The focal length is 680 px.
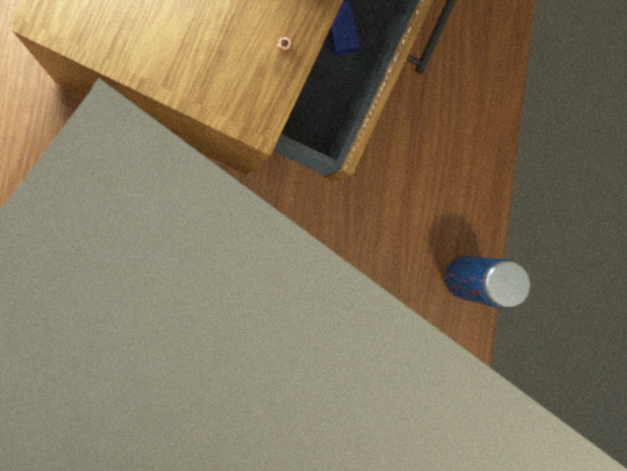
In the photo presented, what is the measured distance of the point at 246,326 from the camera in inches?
12.26

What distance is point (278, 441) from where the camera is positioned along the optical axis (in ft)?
1.03

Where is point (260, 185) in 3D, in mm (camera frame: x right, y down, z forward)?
(-78, -73, 991)

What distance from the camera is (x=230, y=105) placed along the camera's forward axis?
72.4cm

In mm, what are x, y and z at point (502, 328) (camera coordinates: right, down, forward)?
(453, 224, 1733)

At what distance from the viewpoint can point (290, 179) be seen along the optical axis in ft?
3.28

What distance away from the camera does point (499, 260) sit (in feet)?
3.07

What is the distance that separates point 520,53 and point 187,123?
1.855 ft

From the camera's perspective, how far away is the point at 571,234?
69.55 inches

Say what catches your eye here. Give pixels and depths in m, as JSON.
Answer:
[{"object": "jar", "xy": [487, 281], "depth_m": 0.913}, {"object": "block", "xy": [343, 31], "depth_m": 0.851}]

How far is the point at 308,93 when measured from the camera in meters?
0.86

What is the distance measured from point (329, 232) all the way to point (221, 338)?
70.8 cm

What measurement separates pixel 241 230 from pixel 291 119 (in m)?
0.57

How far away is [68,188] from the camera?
29.5 centimetres
